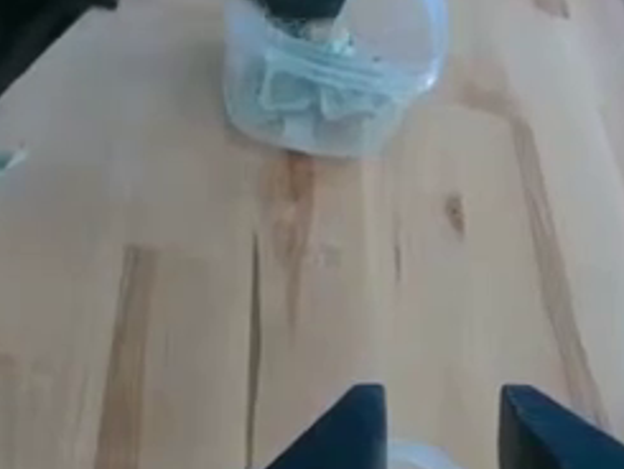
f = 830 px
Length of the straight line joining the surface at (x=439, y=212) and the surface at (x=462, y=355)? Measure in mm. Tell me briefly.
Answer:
They're about 67 mm apart.
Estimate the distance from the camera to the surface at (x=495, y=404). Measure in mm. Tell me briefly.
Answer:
285 mm from the camera.
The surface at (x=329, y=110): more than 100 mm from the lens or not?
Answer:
Yes
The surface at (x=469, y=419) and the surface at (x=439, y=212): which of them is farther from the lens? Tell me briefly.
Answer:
The surface at (x=439, y=212) is farther.
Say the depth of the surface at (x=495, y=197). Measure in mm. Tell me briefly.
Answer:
The surface at (x=495, y=197) sits about 353 mm away.
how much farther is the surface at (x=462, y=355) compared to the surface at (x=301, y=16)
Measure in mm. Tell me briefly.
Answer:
Depth difference is 98 mm.
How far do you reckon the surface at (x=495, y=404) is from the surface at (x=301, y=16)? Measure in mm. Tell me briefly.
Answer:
About 155 mm, straight-line.
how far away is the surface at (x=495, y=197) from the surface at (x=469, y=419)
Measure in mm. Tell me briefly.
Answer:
Roughly 112 mm in a straight line.
